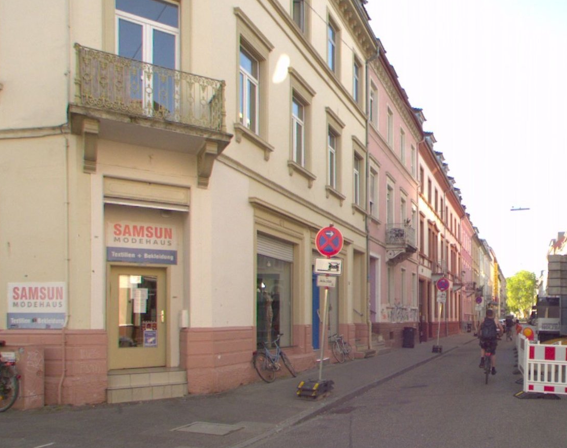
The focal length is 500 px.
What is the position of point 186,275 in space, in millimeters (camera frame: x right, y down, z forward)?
(-1749, 1033, 10859)

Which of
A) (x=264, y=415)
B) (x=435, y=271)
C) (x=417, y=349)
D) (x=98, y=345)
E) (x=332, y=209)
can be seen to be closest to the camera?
(x=264, y=415)

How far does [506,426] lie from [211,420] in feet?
14.8

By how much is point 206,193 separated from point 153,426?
4.52 meters

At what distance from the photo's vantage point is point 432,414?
7494 mm

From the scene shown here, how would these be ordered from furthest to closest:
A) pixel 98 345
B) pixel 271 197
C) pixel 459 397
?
pixel 271 197
pixel 98 345
pixel 459 397

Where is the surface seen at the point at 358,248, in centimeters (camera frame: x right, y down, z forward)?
(273, 82, 1861)

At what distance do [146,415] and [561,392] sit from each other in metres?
8.20

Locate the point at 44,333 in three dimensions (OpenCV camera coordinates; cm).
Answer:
(-383, 193, 996)

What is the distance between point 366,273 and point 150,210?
987cm

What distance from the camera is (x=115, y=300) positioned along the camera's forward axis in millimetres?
11001

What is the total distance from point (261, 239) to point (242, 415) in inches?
205

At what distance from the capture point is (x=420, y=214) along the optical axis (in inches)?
1152

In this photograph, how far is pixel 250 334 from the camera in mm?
11509

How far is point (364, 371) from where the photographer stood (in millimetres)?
13583

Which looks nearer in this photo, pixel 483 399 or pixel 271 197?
pixel 483 399

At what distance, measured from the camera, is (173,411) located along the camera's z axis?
342 inches

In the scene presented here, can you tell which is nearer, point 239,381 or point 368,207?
point 239,381

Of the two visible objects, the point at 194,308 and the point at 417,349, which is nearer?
the point at 194,308

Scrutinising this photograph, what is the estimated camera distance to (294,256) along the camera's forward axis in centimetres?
1426

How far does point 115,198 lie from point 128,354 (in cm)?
299

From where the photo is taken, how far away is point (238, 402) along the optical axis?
30.5 ft

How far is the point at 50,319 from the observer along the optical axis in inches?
395
